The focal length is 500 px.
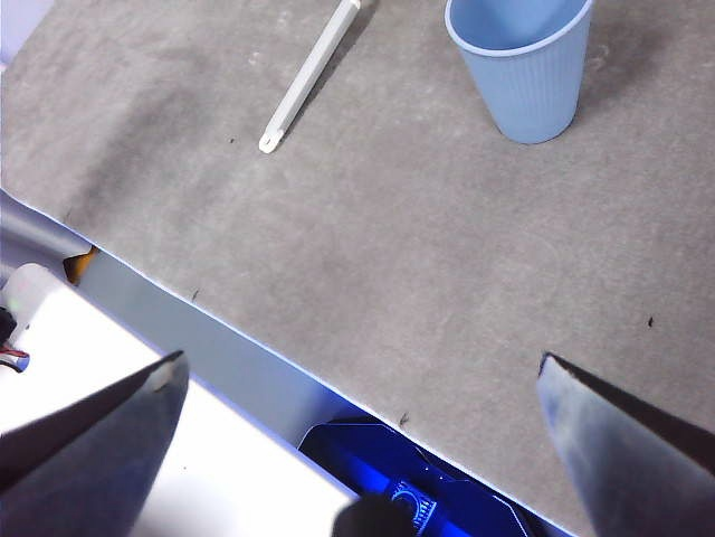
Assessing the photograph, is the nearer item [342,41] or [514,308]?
[514,308]

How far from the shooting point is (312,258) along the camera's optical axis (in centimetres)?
41.0

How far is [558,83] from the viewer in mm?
304

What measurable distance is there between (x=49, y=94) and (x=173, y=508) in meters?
0.558

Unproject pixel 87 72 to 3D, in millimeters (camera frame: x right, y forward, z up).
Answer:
(-352, 640, 246)

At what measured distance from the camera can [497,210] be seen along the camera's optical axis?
0.362 m

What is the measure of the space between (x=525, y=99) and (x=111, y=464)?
0.975 feet

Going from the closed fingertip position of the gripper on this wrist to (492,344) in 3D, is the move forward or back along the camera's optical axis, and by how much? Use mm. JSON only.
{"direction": "forward", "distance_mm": 198}

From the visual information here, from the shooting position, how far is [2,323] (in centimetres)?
50.3

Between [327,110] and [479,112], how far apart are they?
0.463ft

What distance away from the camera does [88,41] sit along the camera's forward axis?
0.667 metres

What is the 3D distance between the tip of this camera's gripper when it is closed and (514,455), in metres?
0.211

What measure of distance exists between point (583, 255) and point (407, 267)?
12.0 cm

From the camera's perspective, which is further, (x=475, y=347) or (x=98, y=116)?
(x=98, y=116)

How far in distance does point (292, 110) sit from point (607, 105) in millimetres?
266

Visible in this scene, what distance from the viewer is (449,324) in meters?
0.347

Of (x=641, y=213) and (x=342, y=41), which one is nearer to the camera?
(x=641, y=213)

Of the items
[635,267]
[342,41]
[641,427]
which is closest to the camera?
[641,427]

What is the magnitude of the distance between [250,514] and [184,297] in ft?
0.625

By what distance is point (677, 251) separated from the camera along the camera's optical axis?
0.308 metres

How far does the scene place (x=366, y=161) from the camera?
1.385ft

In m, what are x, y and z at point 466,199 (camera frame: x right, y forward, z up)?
(0.074, 0.375, 0.050)

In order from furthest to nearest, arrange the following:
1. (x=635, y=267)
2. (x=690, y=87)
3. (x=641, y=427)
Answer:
(x=690, y=87), (x=635, y=267), (x=641, y=427)

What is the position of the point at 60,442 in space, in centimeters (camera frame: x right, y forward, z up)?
(-5.0, 8.3, -2.9)

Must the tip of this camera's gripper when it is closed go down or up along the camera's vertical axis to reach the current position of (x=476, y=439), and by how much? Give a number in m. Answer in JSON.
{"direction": "down", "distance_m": 0.082}

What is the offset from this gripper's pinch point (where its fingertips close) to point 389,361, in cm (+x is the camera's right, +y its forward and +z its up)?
(1.6, 22.1, -4.1)

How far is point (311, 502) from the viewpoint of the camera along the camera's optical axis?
346 millimetres
